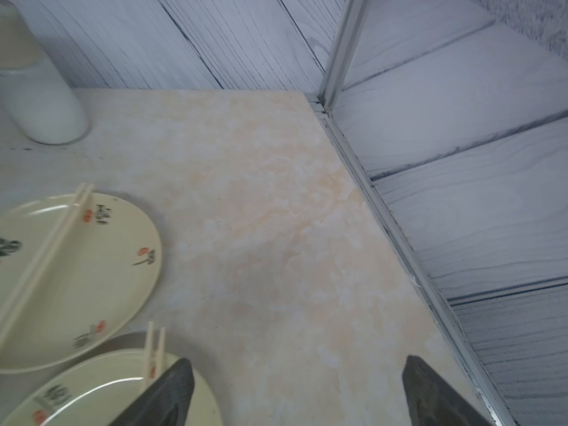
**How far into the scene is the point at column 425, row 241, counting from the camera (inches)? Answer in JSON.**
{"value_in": 13.3}

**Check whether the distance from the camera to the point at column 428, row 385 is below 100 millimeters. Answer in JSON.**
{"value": true}

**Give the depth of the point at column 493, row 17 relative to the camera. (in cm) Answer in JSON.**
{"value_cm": 26.6}

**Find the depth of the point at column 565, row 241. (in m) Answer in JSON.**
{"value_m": 0.212}

